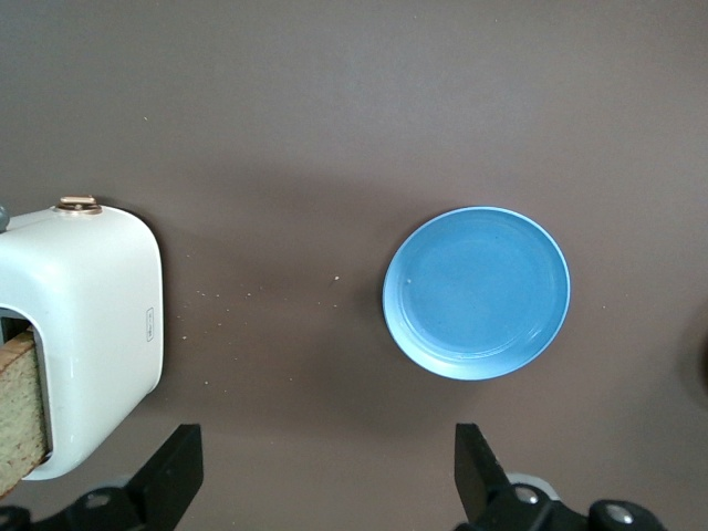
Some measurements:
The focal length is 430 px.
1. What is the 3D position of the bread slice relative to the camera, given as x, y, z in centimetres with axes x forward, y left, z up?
(34.3, 27.0, -13.2)
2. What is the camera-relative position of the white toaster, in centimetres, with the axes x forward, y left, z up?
(35.1, 22.9, 0.8)
